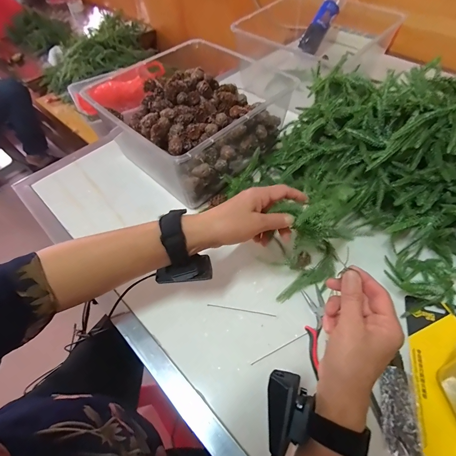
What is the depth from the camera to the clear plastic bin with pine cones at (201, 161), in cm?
53.7
